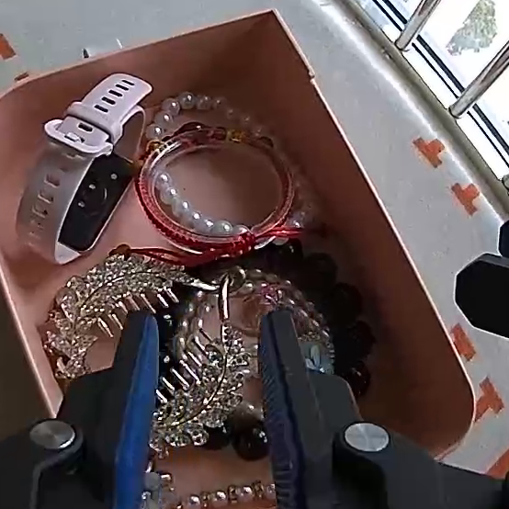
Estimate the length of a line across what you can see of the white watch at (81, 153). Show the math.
Physical size: about 6.9 cm
Edges: (32, 249), (123, 74)
Apparent size = sqrt((123 - 32)^2 + (249 - 74)^2) = 197 px
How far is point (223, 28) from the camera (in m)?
0.214
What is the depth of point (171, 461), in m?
0.189
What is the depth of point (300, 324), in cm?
21.1
